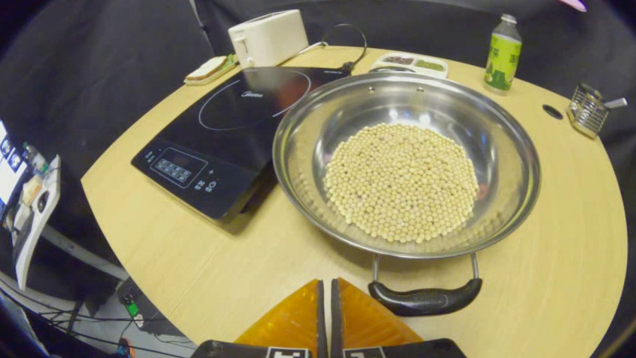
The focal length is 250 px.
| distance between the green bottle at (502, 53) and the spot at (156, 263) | 27.4 inches |
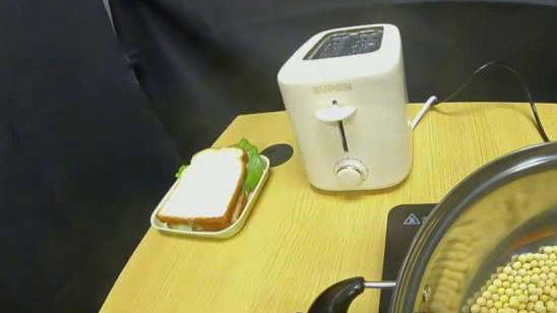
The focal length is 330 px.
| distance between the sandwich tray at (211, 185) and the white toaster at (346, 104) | 6.9 inches |
